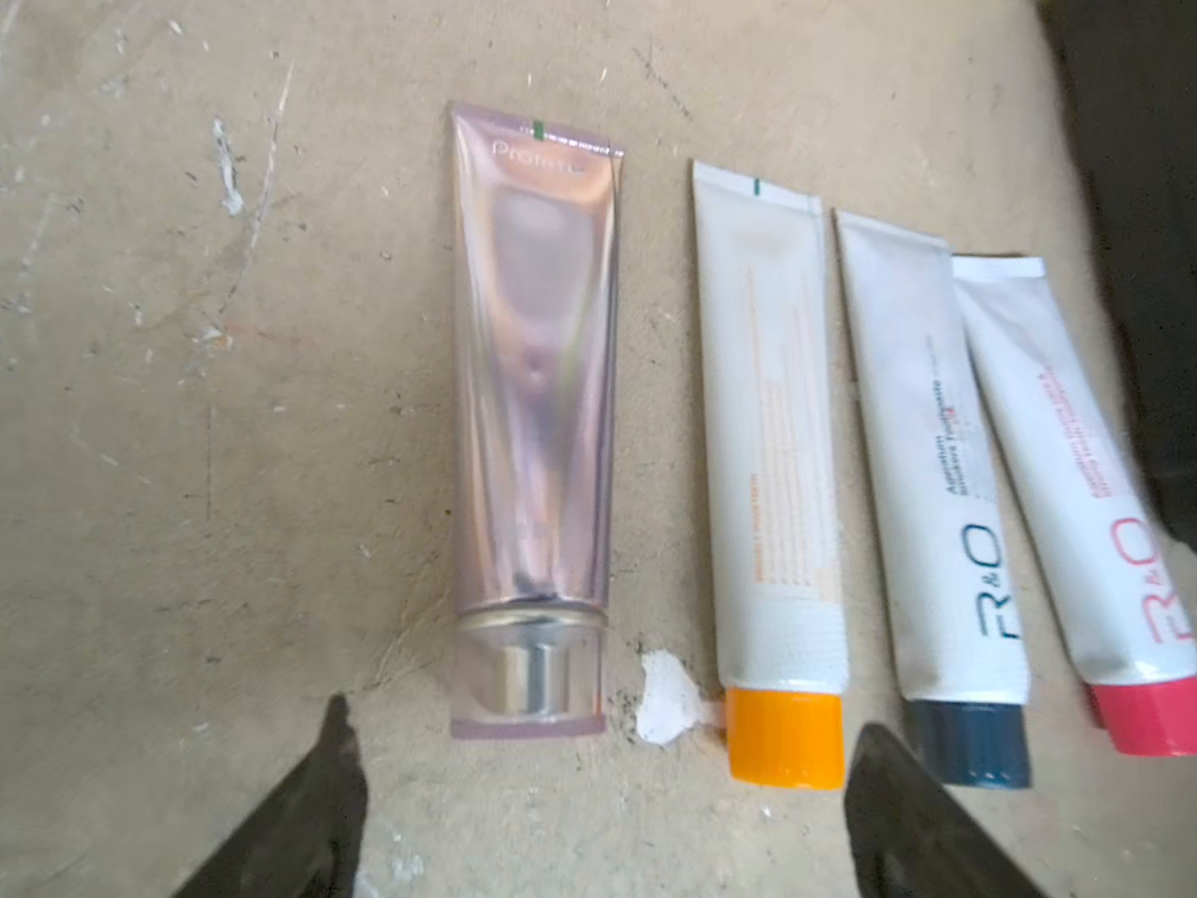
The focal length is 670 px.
[request] From this camera angle, which side of the shiny toothpaste tube seen at column 539, row 175 should you search to find the white toothpaste tube seen at column 1122, row 614: left or right?
[reply] right
[request] Which piece, right or left, would the white toothpaste tube seen at column 1122, row 614 land in if the picture were sliced top to bottom at a point between the shiny toothpaste tube seen at column 539, row 175 and the white toothpaste tube seen at column 1122, row 614?
[reply] right
